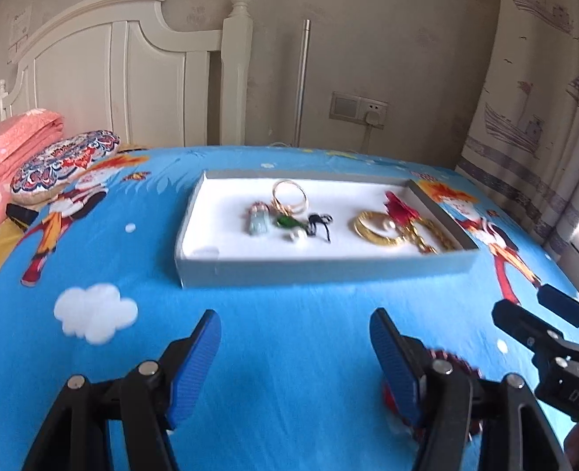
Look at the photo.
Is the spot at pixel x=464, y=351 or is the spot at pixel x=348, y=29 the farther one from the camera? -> The spot at pixel x=348, y=29
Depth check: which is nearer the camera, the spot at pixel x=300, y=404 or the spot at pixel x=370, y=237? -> The spot at pixel x=300, y=404
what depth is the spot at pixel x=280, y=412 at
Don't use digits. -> Fourteen centimetres
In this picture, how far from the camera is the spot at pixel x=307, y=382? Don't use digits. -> Fifteen centimetres
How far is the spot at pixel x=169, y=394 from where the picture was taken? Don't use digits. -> Six centimetres
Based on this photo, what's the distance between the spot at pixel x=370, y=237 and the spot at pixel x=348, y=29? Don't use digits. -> Seventy-two centimetres
